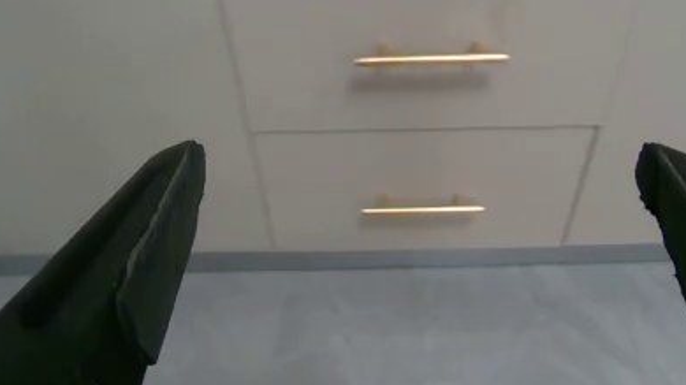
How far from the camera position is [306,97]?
2.124ft

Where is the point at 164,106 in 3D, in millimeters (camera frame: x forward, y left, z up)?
(662, 199, 98)

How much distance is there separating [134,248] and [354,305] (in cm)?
73.0

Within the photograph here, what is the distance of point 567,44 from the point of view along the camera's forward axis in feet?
1.935

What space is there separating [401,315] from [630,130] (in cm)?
38.3

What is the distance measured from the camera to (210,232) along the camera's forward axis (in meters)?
0.834

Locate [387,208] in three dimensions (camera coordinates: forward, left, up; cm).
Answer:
(78.2, -6.2, -2.0)

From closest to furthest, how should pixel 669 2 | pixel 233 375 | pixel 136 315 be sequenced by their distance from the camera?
pixel 136 315 → pixel 669 2 → pixel 233 375

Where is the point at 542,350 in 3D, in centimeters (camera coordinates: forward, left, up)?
(75.8, -26.5, -20.9)

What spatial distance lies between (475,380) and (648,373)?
225 mm

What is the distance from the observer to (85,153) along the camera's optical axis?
720 millimetres

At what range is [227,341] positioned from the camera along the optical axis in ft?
2.613

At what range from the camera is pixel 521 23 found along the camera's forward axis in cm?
57.4

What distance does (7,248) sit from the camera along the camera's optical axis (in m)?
0.877

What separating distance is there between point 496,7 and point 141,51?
1.200 feet

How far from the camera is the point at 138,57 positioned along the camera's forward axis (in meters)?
0.614

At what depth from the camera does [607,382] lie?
72.6 cm

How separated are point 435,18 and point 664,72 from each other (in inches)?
10.67

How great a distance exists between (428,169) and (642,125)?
10.42 inches

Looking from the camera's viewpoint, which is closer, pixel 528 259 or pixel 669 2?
pixel 669 2

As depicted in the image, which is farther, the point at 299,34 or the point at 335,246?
the point at 335,246

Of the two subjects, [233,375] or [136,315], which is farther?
[233,375]

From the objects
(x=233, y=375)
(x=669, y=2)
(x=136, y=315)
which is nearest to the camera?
(x=136, y=315)
